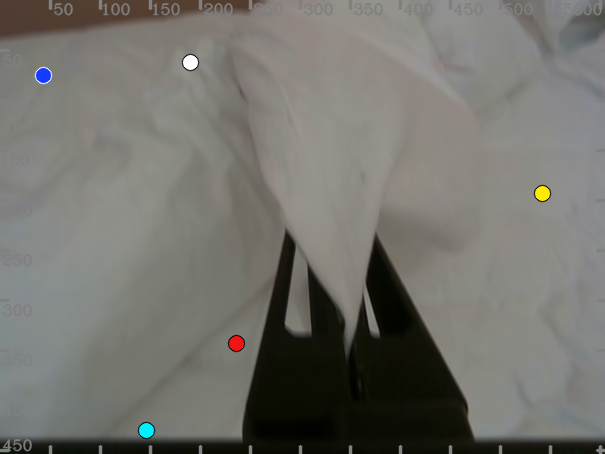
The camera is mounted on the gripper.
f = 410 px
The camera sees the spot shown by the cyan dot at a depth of 37.9 centimeters.
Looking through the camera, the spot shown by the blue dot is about 104.0 centimeters away.
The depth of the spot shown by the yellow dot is 62.8 centimeters.
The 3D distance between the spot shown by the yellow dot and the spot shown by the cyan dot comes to 62.4 centimeters.
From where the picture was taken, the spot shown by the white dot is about 49.9 centimeters away.
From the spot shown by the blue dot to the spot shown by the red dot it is 99.6 centimeters.
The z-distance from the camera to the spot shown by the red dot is 44.0 centimeters.
